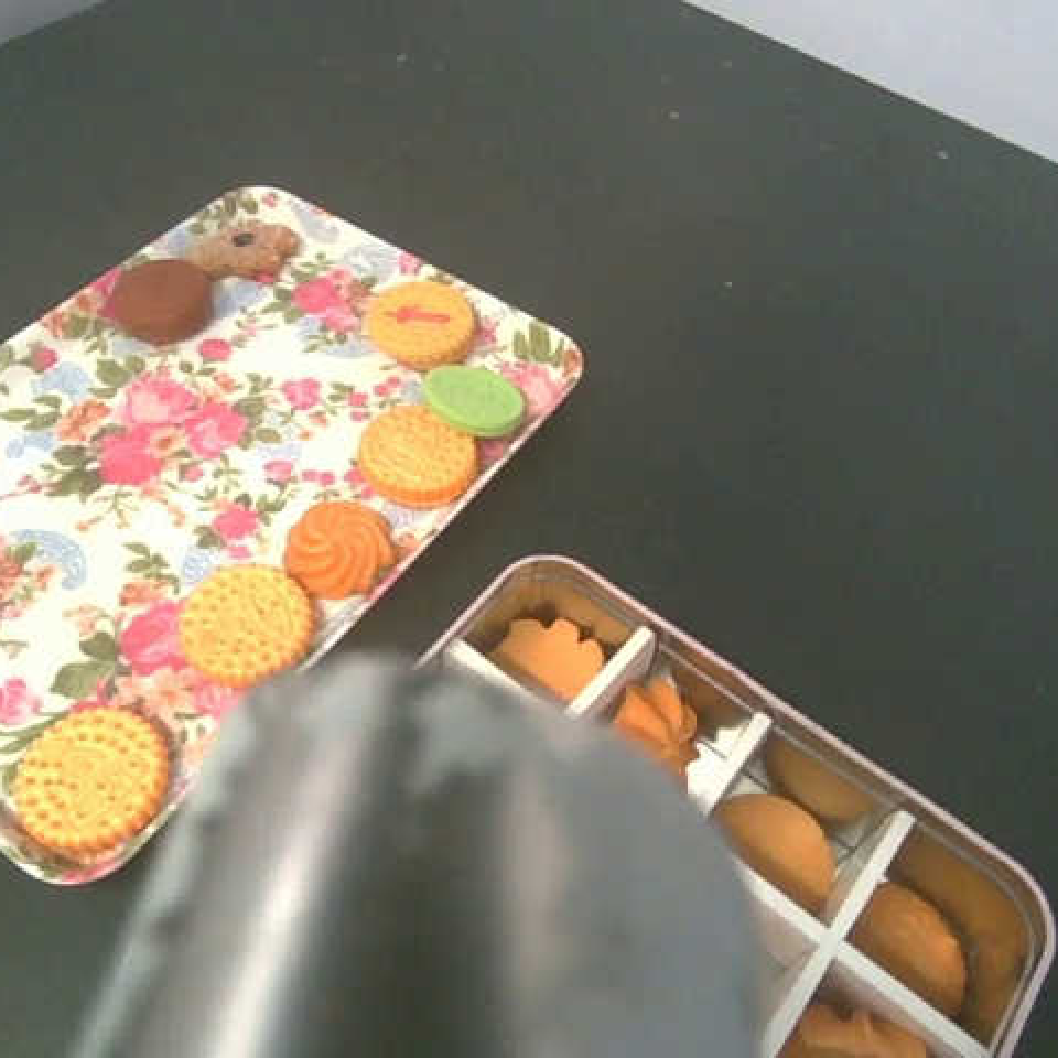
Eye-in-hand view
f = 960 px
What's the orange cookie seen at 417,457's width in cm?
5.0 centimetres

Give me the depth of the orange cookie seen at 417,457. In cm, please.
38.5 centimetres

